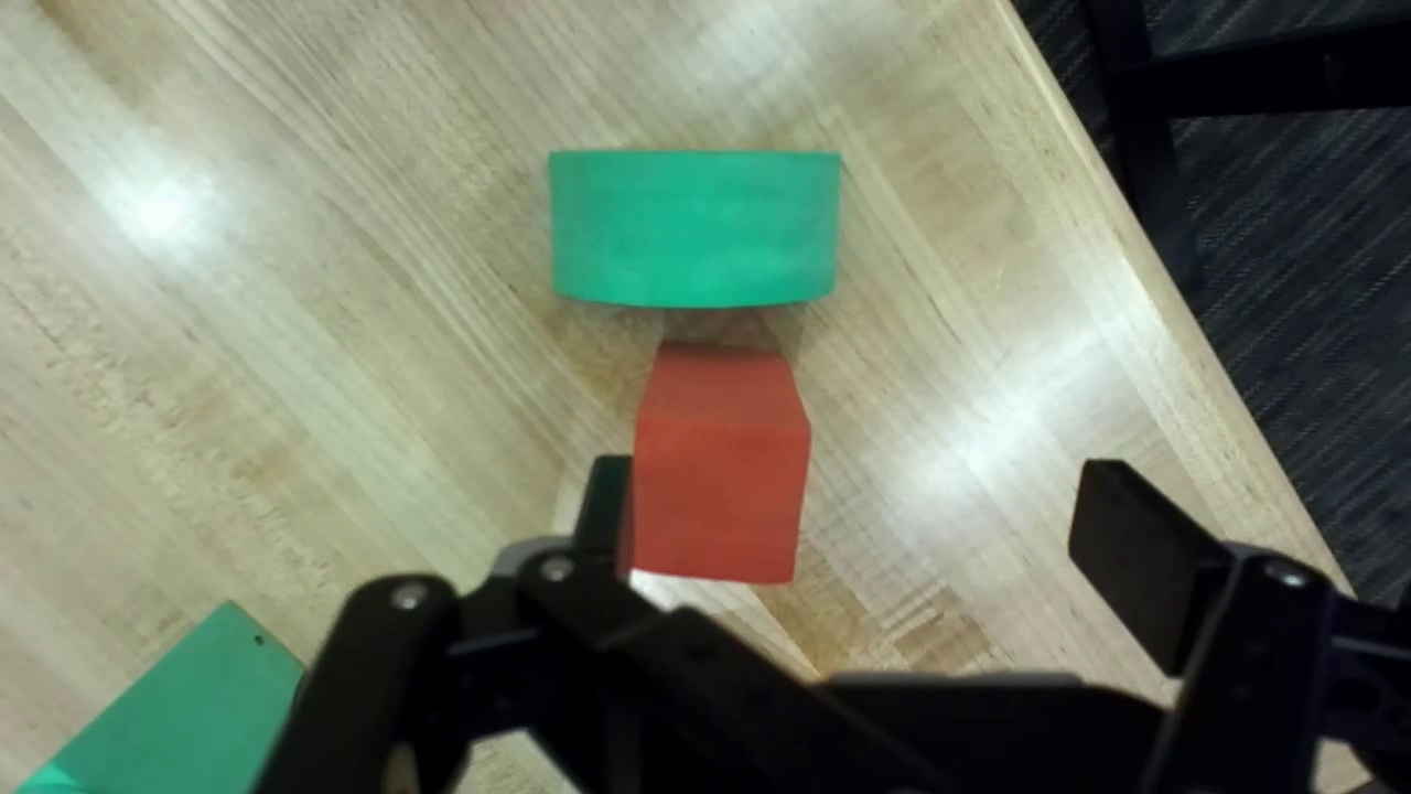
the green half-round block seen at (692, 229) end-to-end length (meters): 0.08
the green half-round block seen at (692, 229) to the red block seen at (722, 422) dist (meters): 0.05
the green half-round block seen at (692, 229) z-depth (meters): 0.19
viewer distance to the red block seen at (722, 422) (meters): 0.17
